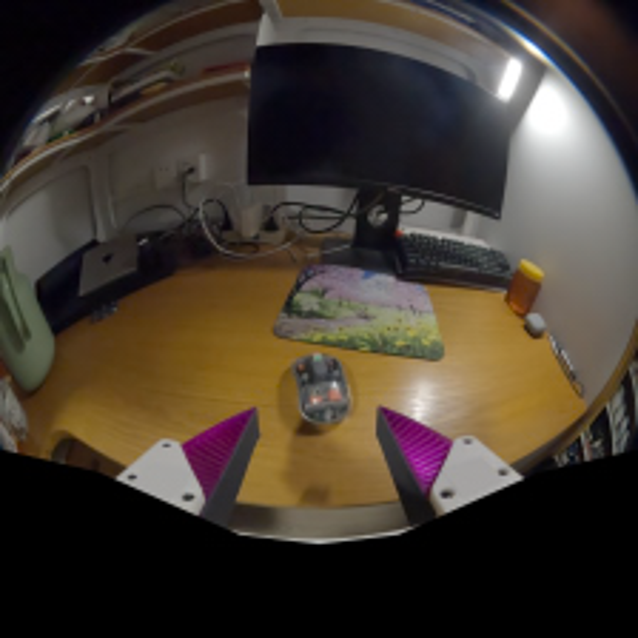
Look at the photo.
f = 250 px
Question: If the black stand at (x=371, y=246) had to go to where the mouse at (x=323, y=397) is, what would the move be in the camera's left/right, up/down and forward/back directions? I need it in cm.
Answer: left: 12.5, down: 26.2 and back: 33.0

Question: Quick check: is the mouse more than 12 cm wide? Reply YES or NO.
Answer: NO.

